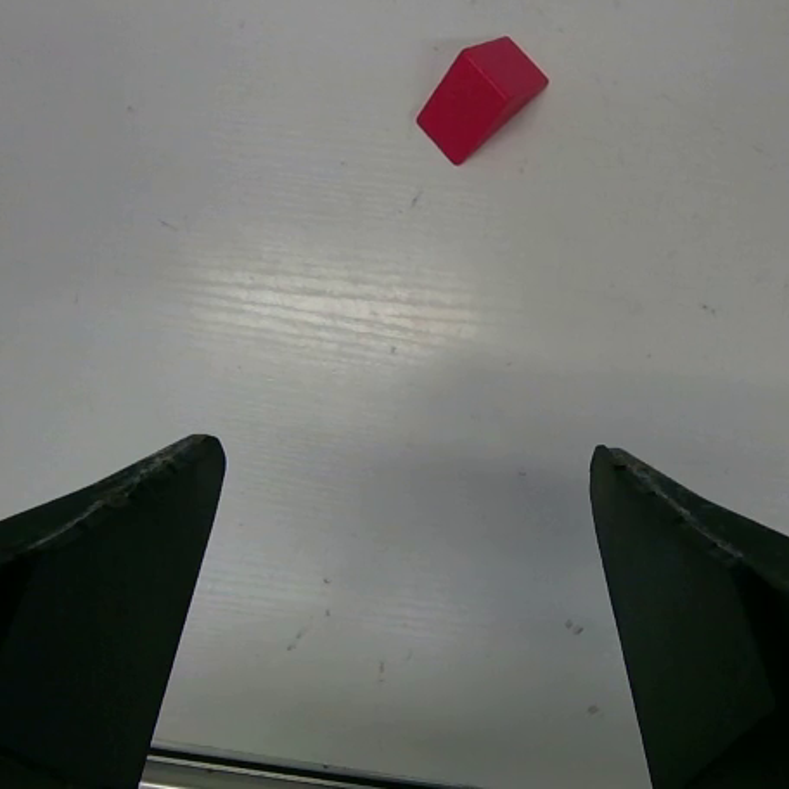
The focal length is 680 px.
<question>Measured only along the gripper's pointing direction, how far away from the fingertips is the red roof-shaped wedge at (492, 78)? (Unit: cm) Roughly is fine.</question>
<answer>19cm</answer>
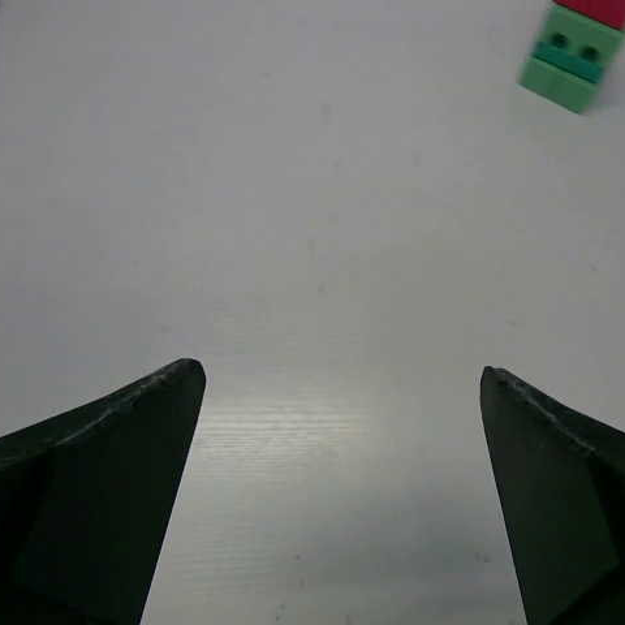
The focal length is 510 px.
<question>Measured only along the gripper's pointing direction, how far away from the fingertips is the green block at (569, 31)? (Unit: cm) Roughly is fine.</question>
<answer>32cm</answer>
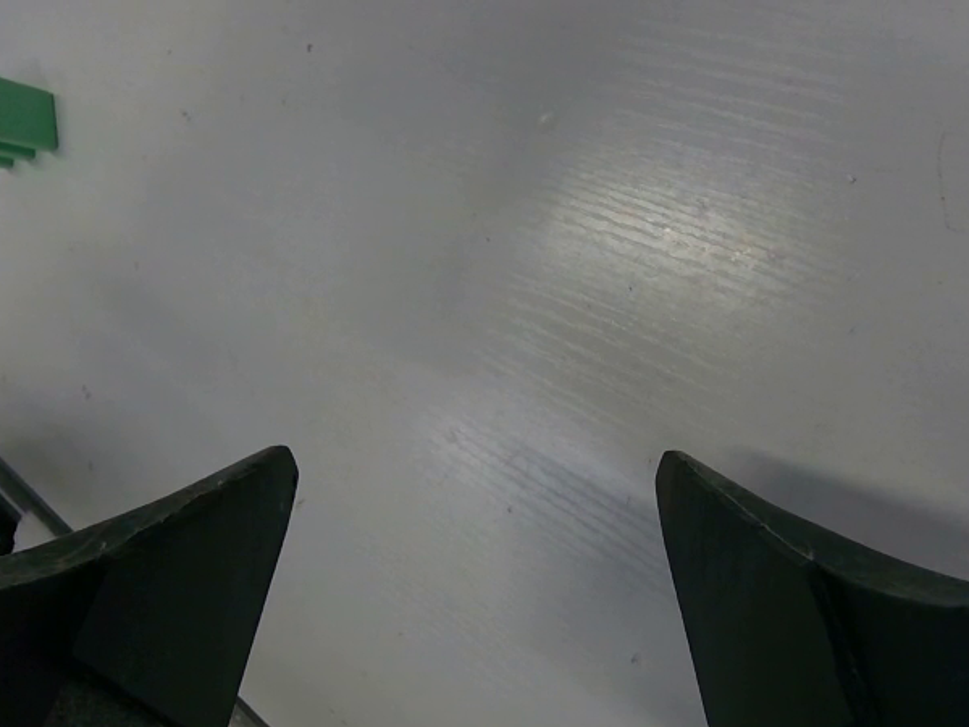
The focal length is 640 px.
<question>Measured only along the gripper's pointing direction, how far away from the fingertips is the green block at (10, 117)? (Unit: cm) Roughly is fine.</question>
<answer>22cm</answer>
